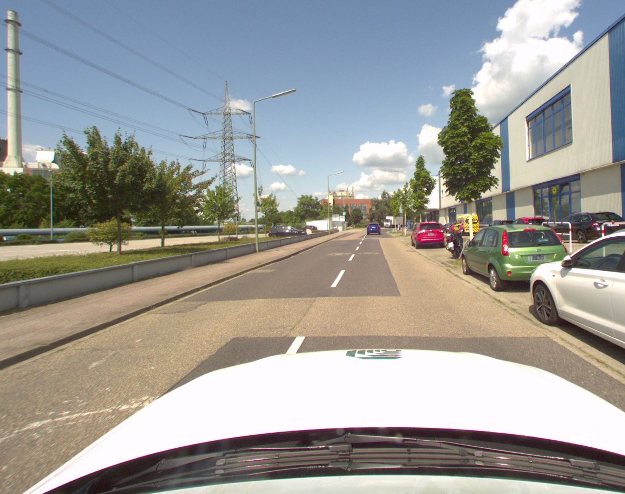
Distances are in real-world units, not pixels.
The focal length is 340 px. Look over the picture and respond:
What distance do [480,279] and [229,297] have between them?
251 inches

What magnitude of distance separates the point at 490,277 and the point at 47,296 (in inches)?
373

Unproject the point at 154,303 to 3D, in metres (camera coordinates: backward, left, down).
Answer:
(-7.75, 3.14, 1.12)

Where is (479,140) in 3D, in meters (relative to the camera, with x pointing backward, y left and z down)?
(-11.01, -5.91, -3.73)

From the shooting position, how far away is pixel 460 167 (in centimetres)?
1111

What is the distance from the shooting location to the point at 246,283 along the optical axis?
10.1 meters

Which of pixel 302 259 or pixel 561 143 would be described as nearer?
pixel 302 259

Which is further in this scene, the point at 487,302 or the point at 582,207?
the point at 582,207

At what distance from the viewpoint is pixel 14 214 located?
270 feet

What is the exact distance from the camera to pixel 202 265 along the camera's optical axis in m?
14.2

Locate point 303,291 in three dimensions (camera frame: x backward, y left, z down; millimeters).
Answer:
(-8147, 137, 1010)

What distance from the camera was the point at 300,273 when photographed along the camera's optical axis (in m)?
11.3

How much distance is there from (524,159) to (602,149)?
370 inches

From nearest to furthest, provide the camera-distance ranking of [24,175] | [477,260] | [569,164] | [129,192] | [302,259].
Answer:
[477,260], [129,192], [302,259], [569,164], [24,175]

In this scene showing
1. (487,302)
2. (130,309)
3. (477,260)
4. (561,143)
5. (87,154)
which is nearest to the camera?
(487,302)

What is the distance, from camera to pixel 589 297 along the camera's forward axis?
3629 mm

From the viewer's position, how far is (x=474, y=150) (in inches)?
424

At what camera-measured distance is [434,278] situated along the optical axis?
30.5 feet

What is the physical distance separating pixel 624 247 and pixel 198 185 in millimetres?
18237

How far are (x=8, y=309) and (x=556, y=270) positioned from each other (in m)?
9.38

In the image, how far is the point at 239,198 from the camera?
23.7 m

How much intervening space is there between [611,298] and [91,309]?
27.6ft

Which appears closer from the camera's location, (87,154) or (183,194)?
(87,154)
